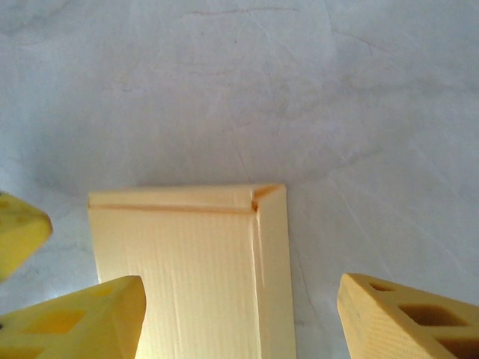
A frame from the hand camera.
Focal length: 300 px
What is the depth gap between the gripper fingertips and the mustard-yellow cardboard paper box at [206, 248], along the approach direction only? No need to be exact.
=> 3 cm.
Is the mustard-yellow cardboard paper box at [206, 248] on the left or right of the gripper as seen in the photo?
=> Left.
